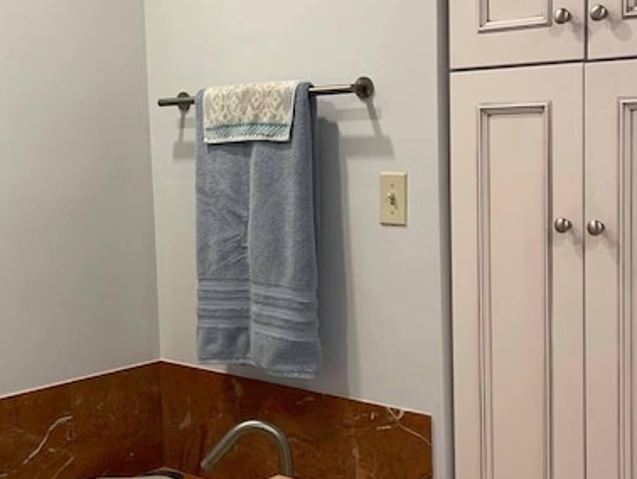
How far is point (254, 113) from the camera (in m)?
2.506
